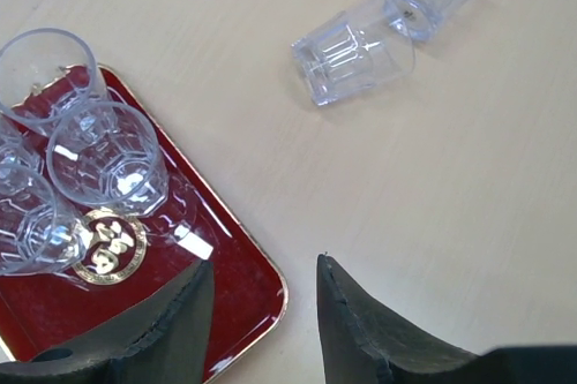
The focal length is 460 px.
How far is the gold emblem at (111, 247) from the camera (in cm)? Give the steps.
Physical size ≈ 4.9 cm
Opposite edges: (104, 283), (118, 214)
Size in pixels = √((118 − 104)² + (283 − 214)²) = 70 px
Depth = focal length × physical size / size in pixels = 460 × 4.9 / 70 = 32.2 cm
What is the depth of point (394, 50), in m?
0.361
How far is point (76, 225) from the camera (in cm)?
31.2
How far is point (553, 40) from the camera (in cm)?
36.7
